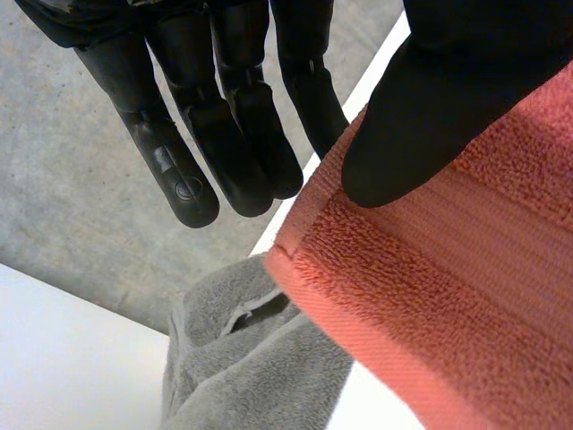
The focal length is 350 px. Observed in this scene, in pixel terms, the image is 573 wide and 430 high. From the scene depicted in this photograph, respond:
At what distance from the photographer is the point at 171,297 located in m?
0.565

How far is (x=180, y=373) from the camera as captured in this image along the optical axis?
0.291m

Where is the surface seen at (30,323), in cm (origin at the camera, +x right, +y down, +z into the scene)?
(-32.1, 13.3, 43.6)

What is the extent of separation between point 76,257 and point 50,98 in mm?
225

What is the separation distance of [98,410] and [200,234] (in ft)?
0.864

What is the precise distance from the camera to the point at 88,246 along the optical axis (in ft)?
1.710

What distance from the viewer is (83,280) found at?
53.0 centimetres

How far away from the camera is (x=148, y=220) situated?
531mm

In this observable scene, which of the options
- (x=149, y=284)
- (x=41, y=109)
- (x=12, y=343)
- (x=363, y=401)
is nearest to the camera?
(x=363, y=401)

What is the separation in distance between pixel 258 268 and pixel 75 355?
0.292 m

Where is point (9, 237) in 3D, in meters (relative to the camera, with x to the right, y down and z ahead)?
(-0.396, 0.028, 0.496)

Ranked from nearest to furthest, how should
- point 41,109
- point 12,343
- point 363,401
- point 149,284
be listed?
1. point 363,401
2. point 12,343
3. point 41,109
4. point 149,284

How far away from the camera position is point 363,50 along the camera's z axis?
54.3cm

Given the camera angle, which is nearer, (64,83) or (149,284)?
(64,83)

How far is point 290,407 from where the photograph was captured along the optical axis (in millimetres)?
208

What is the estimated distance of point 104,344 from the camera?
468 millimetres

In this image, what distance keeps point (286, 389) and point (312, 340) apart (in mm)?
33

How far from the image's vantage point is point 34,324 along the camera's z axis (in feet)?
1.435

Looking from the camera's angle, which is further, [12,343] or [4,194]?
[4,194]

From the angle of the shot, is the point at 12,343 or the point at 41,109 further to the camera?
the point at 41,109

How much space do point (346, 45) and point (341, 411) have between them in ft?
1.665

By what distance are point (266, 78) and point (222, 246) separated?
0.268 meters

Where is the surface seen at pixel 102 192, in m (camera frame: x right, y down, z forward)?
(-0.269, -0.038, 0.508)
